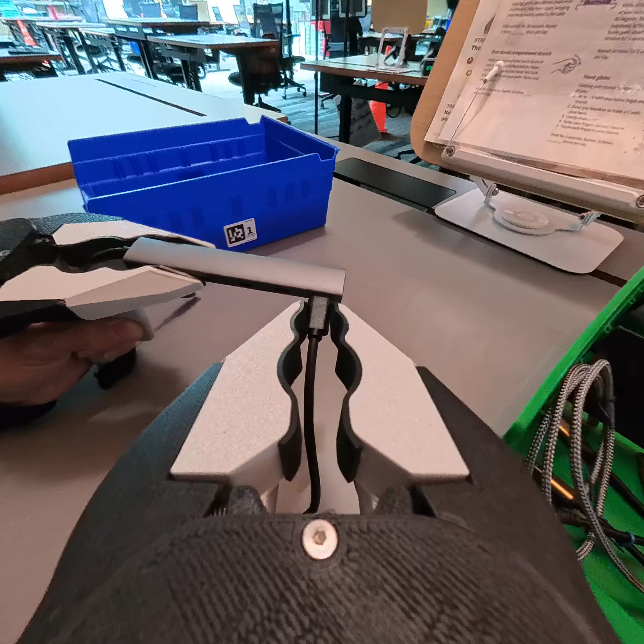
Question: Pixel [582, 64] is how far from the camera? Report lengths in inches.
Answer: Around 11.8 in.

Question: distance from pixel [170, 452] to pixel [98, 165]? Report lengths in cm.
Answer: Around 49.9 cm.

